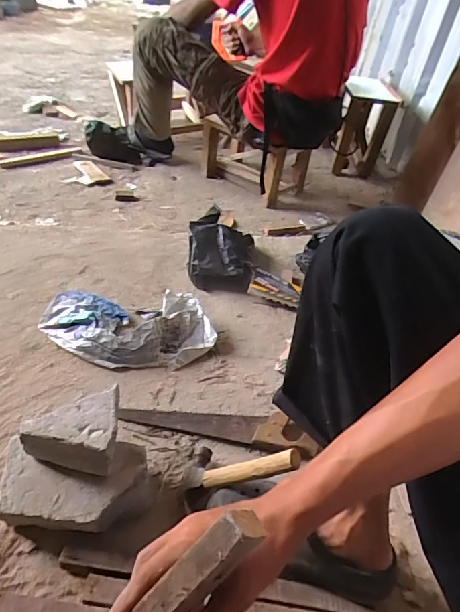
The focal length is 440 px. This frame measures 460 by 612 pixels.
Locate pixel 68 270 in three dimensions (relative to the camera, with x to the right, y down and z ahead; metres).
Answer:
(-0.397, -0.088, 1.085)

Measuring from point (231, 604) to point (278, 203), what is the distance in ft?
4.564

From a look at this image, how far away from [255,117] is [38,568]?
3.922 feet

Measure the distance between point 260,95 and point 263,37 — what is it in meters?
0.373

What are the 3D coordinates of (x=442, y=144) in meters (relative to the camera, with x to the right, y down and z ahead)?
(0.668, -0.507, 1.386)

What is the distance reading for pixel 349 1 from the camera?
48.32 inches

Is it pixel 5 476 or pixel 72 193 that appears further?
pixel 72 193

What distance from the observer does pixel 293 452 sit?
0.601 m

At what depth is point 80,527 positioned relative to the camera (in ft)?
2.005

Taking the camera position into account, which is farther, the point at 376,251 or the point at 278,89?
the point at 278,89

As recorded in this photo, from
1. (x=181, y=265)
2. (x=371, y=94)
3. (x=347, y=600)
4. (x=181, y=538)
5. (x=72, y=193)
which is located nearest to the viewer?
(x=181, y=538)

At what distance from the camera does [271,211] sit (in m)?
1.500

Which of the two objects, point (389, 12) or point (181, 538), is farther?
point (389, 12)

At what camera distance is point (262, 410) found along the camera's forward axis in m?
0.840

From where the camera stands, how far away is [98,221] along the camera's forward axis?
130.9cm

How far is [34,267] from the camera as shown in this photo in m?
1.088

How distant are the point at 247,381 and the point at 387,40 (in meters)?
2.022

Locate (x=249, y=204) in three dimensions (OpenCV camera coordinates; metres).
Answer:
(0.066, -0.351, 1.522)

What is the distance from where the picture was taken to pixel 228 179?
65.15 inches

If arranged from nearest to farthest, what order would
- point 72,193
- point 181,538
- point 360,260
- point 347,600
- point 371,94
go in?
point 181,538 < point 360,260 < point 347,600 < point 72,193 < point 371,94

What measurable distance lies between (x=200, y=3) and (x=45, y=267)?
1081mm

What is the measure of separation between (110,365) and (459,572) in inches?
26.25

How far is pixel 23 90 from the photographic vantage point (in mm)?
2066
